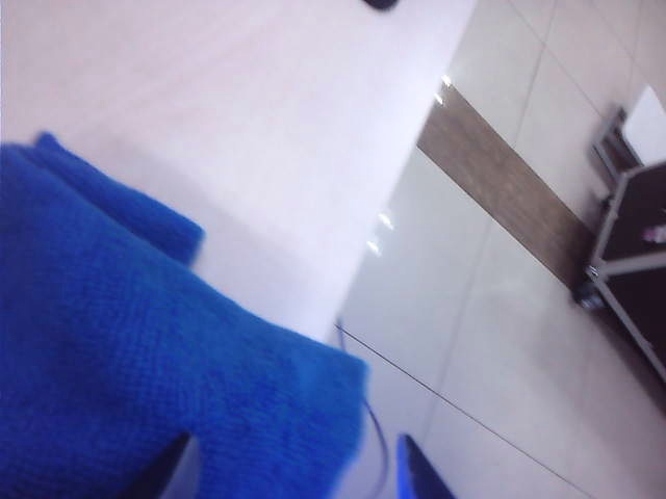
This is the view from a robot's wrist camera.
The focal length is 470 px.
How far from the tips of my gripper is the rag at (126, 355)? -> 47 millimetres
